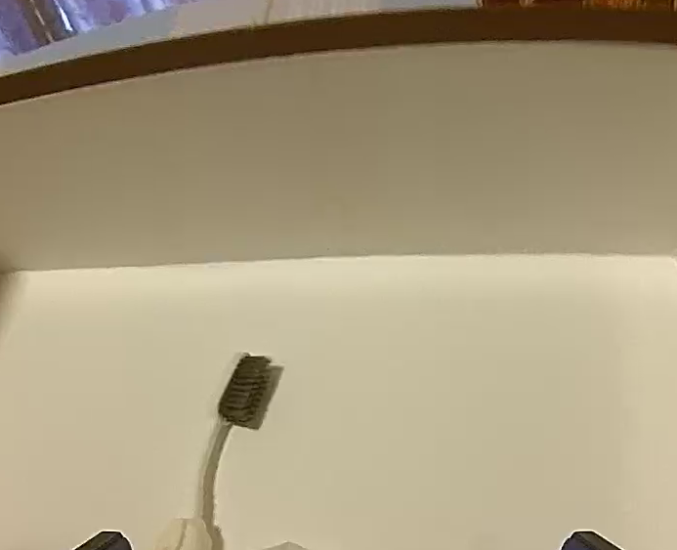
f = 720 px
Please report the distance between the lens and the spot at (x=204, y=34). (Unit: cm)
Around 23.4 cm.
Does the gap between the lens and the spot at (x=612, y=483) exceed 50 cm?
no
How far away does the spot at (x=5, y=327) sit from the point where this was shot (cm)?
About 32.4 cm.
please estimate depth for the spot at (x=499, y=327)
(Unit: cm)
The camera is 26.9 cm from the spot at (x=499, y=327).
